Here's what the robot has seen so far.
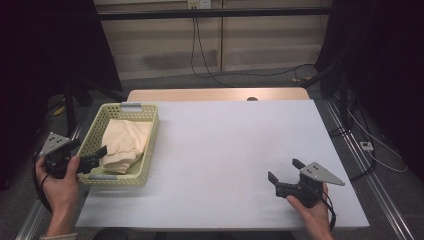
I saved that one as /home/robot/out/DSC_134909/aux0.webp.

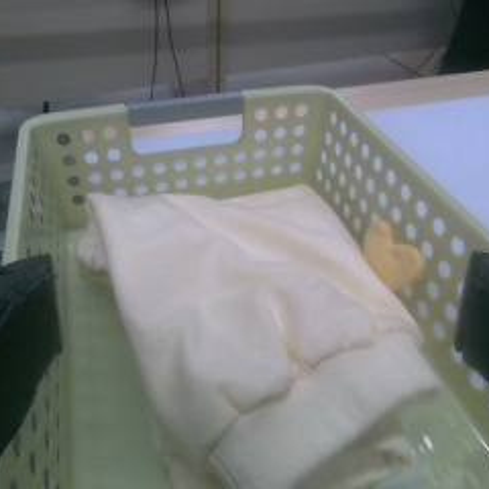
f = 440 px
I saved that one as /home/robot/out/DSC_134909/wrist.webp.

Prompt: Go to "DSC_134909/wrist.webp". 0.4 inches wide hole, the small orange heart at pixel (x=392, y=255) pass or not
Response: Nope

